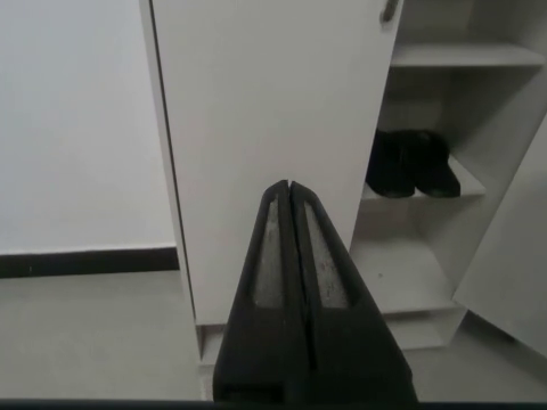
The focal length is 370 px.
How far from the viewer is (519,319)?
0.558 metres

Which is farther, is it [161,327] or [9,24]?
[161,327]

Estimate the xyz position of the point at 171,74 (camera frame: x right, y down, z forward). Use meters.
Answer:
(-0.090, -0.114, 0.327)

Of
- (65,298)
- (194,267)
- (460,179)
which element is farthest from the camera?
(65,298)

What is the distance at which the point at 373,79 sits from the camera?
14.43 inches

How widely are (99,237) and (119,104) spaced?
281mm

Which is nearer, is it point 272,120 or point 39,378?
point 272,120

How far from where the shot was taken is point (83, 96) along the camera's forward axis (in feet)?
1.874

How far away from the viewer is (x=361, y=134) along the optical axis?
15.83 inches

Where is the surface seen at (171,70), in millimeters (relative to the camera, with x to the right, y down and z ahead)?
(-89, -117, 325)

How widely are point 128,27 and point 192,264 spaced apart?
1.140 ft

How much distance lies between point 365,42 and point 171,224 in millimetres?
511

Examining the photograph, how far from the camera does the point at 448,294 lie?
2.104 feet

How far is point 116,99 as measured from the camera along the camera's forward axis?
1.905 ft

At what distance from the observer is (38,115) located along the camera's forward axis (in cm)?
57.9

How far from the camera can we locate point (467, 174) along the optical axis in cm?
59.2

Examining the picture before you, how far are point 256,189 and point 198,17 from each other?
0.182m

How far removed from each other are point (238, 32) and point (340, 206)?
0.230m

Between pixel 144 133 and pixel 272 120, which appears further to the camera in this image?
pixel 144 133

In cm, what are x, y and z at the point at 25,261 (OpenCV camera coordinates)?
(-49.3, 11.2, 72.4)

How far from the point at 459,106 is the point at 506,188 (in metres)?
0.168

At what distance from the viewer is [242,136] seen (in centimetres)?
37.6

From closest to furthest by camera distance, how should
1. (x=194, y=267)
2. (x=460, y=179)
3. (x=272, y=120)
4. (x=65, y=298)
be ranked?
(x=272, y=120)
(x=194, y=267)
(x=460, y=179)
(x=65, y=298)
